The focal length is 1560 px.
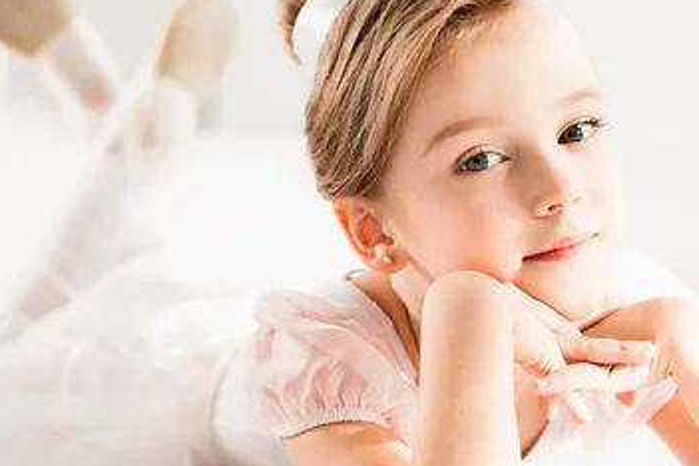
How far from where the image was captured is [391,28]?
111 centimetres

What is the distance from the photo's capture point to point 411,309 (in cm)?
127

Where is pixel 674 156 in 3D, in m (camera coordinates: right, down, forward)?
(0.77, -0.18, 3.72)

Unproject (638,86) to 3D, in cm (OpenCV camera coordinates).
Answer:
(73, -37, 397)

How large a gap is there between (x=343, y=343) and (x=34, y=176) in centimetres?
185

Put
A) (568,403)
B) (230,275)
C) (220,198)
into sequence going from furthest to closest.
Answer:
(220,198) > (230,275) > (568,403)

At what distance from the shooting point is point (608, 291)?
115cm

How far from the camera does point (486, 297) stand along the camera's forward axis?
3.36 feet

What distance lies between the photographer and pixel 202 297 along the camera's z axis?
74.0 inches

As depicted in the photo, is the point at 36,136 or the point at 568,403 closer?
the point at 568,403

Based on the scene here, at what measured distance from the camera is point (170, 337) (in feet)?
5.77

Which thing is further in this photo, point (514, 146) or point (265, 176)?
point (265, 176)

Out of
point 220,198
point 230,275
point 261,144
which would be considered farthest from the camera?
point 261,144

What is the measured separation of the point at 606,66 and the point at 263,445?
8.91ft

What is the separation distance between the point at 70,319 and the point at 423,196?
831 mm

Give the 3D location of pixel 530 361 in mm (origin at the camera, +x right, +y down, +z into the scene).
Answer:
(121, 86, 1047)

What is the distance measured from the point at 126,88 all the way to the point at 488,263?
1086mm

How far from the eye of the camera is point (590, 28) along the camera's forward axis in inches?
160

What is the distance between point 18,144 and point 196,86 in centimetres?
128

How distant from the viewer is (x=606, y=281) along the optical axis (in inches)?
44.4

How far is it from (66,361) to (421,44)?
846 millimetres

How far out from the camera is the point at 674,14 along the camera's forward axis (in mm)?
3951

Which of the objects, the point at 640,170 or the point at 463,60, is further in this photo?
the point at 640,170
